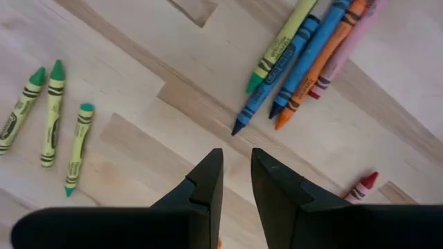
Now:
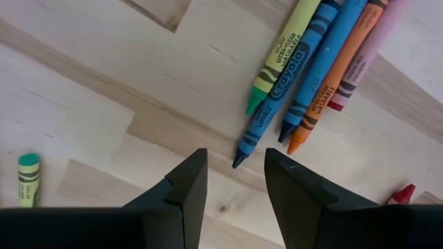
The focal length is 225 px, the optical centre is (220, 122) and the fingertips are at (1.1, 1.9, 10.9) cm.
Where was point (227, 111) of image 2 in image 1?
[232, 89]
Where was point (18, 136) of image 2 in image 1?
[82, 89]
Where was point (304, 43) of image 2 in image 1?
[292, 45]
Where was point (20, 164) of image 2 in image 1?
[81, 109]
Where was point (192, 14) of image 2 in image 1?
[216, 17]
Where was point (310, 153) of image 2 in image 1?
[293, 133]
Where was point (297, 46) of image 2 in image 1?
[288, 46]
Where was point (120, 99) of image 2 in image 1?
[156, 71]
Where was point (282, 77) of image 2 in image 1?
[274, 67]
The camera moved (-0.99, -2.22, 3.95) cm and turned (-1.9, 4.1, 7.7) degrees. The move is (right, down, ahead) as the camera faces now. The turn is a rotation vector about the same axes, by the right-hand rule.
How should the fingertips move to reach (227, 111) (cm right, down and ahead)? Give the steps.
Match in image 1: (232, 89)
Lens distortion: small
With the camera's turn undone = (232, 89) rotated by (1.9, -4.1, -7.7) degrees = (211, 81)
Disparity in y = 81 - 111 = -30 px
Pixels from centre = 81 - 122 = -41 px
Depth = (focal length · move down - pixels from centre · move ahead) / disparity = (225 · (-2.22) - (-41) · 3.95) / (-30) = (-499.5 - (-161.95)) / (-30) = -337.55 / (-30) = 11.3 cm
Right of the camera = (x - centre x) · depth / focal length = (227 - 220) · 11.3 / 225 = 0.4 cm
Down from the camera = (y - centre y) · depth / focal length = (111 - 122) · 11.3 / 225 = -0.6 cm
From the fingertips = (right, down, depth) - fingertips = (0.4, -0.6, 11.3) - (1.1, 1.9, 10.9) = (-0.7, -2.5, 0.4) cm
If I closed now, would that point be between the fingertips? no
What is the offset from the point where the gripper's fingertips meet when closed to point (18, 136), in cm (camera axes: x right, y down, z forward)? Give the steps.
Match in image 1: (82, 89)
Lens distortion: small
With the camera's turn undone = (82, 89) rotated by (1.9, -4.1, -7.7) degrees = (54, 101)
Disparity in x = 54 - 18 = 36 px
Pixels from centre = 54 - 220 = -166 px
Depth = (focal length · move right - pixels from centre · move ahead) / disparity = (225 · (-0.99) - (-166) · 3.95) / 36 = (-222.75 - (-655.7)) / 36 = 432.95 / 36 = 12.0 cm
Right of the camera = (x - centre x) · depth / focal length = (18 - 220) · 12.0 / 225 = -10.8 cm
Down from the camera = (y - centre y) · depth / focal length = (136 - 122) · 12.0 / 225 = 0.7 cm
From the fingertips = (right, down, depth) - fingertips = (-10.8, 0.7, 12.0) - (1.1, 1.9, 10.9) = (-11.9, -1.2, 1.1) cm
If I closed now, would that point be between the fingertips? no
